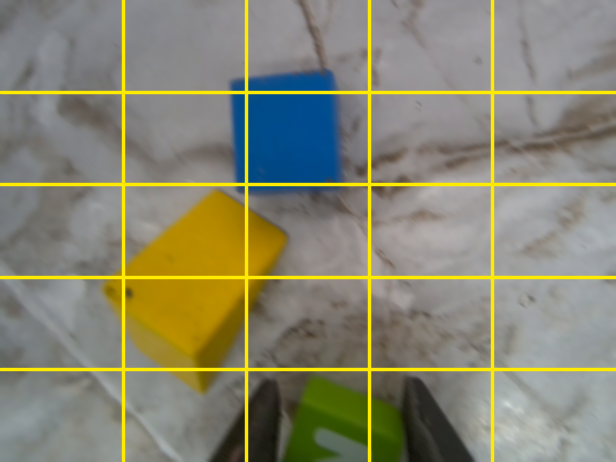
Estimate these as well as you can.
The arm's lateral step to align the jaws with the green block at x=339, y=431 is 0.1 centimeters left.
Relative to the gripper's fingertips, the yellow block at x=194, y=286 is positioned 3.9 centimeters left, 3.6 centimeters up and 0.7 centimeters forward.
